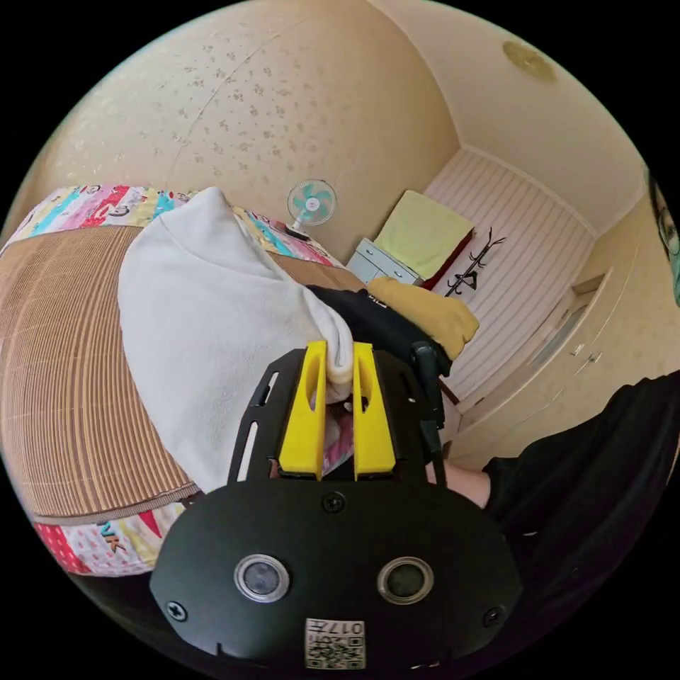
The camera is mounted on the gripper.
Is the distance from the camera to pixel x=459, y=204 greater than the distance to pixel x=263, y=190? -> Yep.
Camera-to-pixel x=510, y=328 range? I need it in feet. -> 8.9 ft.
Of pixel x=342, y=206 and pixel x=410, y=251, which is a longer way from the camera? -> Pixel x=410, y=251.
What distance separates pixel x=372, y=210 from the camera? I need it in feet. -> 9.5 ft.
Depth reading at pixel x=496, y=336? I need it in feet. -> 9.4 ft.
Give me the direct distance from pixel x=510, y=328 to pixel x=263, y=190. I need it in feet. -> 13.5 ft.
How far is pixel x=372, y=210 from pixel x=410, y=251? I need it in feet. -> 3.1 ft.
